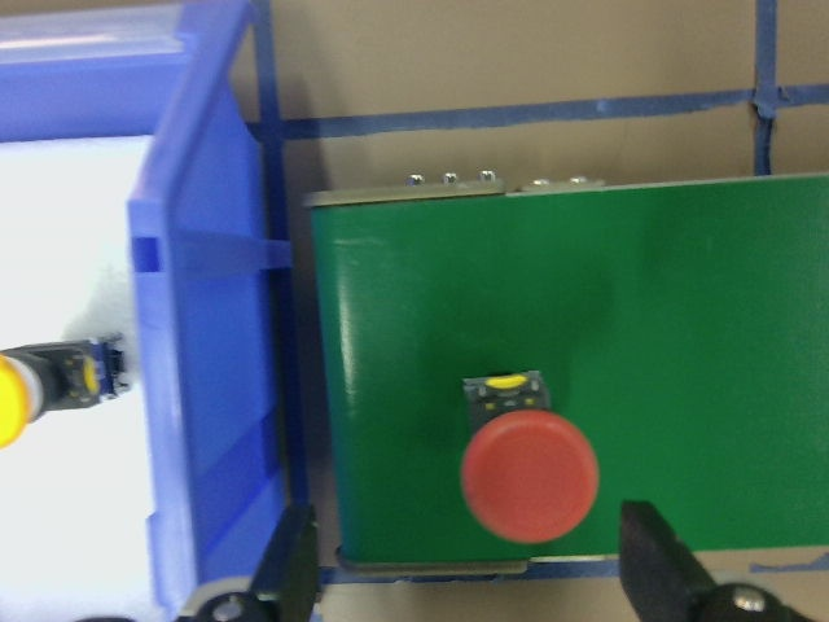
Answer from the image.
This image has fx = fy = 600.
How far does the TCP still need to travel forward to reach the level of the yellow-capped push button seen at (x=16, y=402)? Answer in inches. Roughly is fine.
Roughly 3 in ahead of the tips.

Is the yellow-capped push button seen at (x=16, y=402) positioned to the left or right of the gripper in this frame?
Left!

